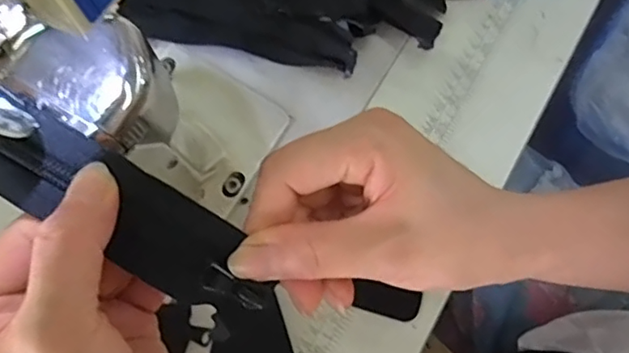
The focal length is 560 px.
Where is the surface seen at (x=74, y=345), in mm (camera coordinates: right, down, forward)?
(-72, 51, 181)

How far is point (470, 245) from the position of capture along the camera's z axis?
21.3 centimetres

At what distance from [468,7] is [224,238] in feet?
0.991

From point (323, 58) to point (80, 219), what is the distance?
24.3cm

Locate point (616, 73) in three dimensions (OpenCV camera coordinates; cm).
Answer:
(30.5, -10.4, 53.5)

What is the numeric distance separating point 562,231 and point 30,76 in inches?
8.66

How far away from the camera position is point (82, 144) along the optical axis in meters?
0.214

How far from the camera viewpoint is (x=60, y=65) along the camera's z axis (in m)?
0.220

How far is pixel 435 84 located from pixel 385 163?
22.2cm

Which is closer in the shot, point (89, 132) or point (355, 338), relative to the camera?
point (89, 132)

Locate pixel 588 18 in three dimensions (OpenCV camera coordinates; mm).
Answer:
(211, -123, 410)

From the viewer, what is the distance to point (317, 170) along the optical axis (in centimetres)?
20.9

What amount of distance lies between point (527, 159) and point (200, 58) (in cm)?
35.2

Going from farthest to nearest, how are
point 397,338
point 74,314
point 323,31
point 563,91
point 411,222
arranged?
point 563,91 > point 323,31 > point 397,338 > point 411,222 > point 74,314

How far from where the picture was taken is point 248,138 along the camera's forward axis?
392mm

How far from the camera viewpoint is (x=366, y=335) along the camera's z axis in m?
0.361

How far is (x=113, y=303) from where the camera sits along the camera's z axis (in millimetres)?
241

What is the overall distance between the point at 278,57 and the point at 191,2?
7.2 cm

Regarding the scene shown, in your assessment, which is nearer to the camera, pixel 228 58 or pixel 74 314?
pixel 74 314

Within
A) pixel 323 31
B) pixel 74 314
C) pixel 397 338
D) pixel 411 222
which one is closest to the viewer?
pixel 74 314

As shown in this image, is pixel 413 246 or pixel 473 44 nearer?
pixel 413 246

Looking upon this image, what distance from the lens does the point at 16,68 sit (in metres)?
0.218

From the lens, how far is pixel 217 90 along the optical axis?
39.1 centimetres
